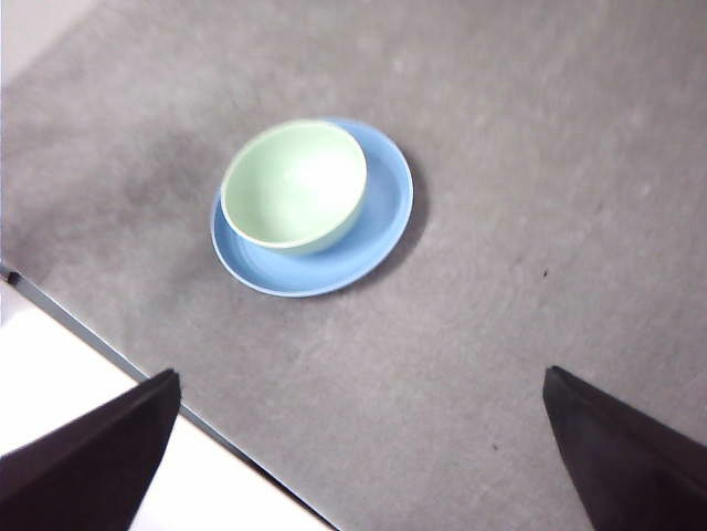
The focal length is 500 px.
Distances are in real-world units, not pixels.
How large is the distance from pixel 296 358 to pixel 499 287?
0.602 ft

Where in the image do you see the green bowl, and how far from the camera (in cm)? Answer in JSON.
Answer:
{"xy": [294, 183], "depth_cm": 49.6}

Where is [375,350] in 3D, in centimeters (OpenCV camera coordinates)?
(1.1, 7.2, 41.7)

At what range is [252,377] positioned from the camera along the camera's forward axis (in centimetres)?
42.8

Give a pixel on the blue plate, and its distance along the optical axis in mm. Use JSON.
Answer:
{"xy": [382, 211], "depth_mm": 468}

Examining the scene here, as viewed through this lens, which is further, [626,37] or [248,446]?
[626,37]

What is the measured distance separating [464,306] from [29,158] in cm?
56.6

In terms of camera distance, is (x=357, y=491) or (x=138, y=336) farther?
(x=138, y=336)

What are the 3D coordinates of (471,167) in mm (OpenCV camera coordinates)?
(106, -94, 484)

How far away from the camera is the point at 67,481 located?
83 mm

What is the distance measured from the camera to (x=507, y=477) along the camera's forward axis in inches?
13.94

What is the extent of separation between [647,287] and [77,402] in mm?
496

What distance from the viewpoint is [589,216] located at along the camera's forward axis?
43.6 cm

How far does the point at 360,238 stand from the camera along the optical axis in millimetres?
461

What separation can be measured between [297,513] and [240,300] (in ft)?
0.627

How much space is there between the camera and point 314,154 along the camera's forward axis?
1.590 feet

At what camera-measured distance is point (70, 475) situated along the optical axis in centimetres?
8.3

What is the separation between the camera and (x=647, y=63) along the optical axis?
1.644 feet

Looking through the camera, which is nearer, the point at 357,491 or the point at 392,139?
the point at 357,491
